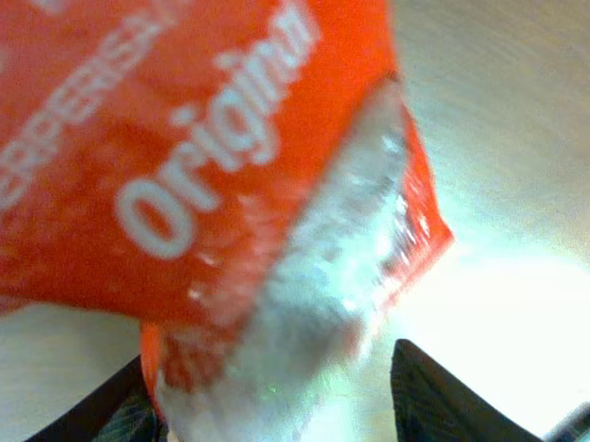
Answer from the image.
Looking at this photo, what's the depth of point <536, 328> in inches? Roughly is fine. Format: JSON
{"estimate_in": 9}
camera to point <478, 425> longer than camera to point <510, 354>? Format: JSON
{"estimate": false}
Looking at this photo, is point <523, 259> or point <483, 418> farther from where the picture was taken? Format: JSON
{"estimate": "point <523, 259>"}
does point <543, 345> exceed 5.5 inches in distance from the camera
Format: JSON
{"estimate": true}
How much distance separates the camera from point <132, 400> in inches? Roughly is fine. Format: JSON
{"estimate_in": 3}
